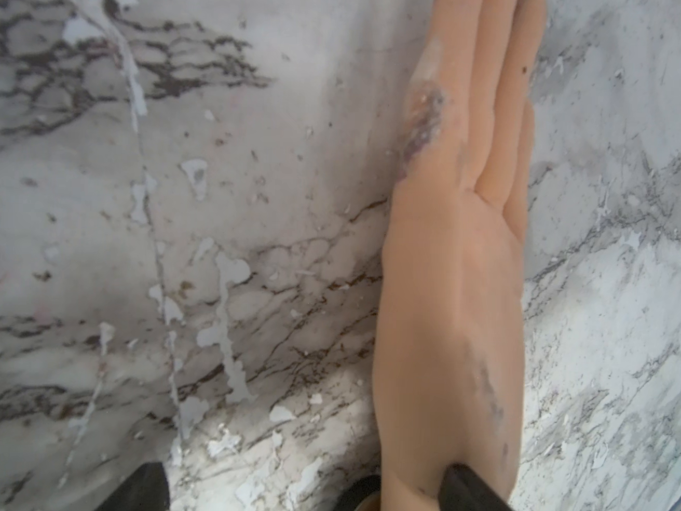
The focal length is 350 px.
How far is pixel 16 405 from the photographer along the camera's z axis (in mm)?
70

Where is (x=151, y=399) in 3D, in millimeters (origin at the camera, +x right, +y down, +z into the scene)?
(-52, 37, 87)

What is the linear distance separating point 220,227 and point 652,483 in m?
0.515

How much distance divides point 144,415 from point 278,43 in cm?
10.2

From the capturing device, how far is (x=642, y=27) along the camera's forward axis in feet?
0.743

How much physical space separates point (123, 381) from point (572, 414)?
27.2 cm

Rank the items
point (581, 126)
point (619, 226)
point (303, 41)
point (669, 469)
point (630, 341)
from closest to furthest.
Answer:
point (303, 41) < point (581, 126) < point (619, 226) < point (630, 341) < point (669, 469)

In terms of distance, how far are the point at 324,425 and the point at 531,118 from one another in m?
0.133

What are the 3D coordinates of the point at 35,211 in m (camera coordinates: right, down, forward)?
(-0.067, -0.009, 0.070)

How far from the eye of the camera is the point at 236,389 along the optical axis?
102 millimetres

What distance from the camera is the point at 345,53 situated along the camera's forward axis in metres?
0.113

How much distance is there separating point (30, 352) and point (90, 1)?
0.243ft

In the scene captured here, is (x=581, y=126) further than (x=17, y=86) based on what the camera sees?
Yes

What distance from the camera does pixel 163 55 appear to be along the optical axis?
8.3 cm

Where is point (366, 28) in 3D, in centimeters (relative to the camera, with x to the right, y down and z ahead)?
(0.7, -6.6, 11.7)

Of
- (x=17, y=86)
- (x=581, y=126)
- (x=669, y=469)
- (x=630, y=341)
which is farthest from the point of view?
(x=669, y=469)

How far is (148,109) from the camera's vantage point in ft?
0.268

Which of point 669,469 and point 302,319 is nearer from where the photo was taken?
point 302,319

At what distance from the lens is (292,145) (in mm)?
105

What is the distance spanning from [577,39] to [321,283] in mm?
174

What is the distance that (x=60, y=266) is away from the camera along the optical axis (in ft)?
0.241

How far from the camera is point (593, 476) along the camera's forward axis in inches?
11.24

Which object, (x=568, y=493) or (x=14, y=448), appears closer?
(x=14, y=448)
